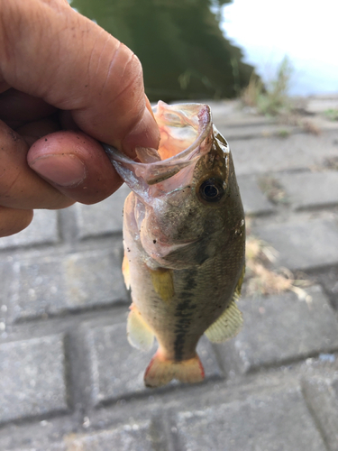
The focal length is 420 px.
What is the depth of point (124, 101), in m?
0.31
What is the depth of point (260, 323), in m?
0.63
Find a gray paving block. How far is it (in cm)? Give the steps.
Pixel: (128, 363)
Endpoints: (91, 364), (216, 361)
Apparent span = sqrt((216 - 91)^2 + (364 - 361)^2) = 125 px
Physical span: about 17.0 cm
Depth = focal length * physical span / apparent span = 420 * 17.0 / 125 = 57.1 cm
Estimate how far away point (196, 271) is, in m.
0.39
